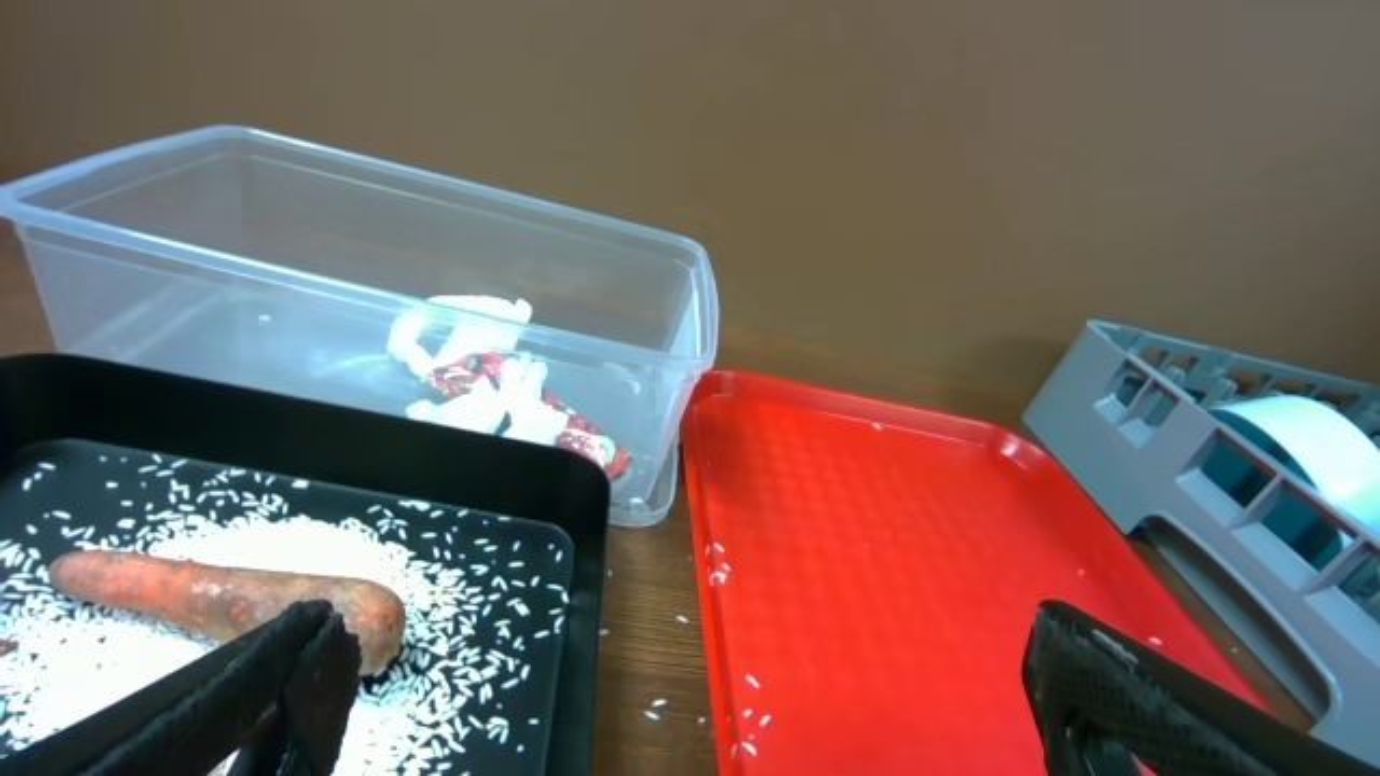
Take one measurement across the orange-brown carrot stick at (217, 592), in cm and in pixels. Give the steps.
True size ≈ 12.8 cm
Opposite edges: (60, 556), (400, 635)
Size in pixels = sqrt((400 - 60)^2 + (635 - 556)^2) = 349 px
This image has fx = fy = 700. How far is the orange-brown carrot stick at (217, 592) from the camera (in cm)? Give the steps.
Depth = focal length * true size / size in pixels = 700 * 12.8 / 349 = 25.7 cm
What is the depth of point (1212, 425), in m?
0.45
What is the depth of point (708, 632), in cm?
31.4
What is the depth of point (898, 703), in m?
0.31
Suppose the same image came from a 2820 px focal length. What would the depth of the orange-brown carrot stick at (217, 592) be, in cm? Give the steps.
Depth = focal length * true size / size in pixels = 2820 * 12.8 / 349 = 103.4 cm
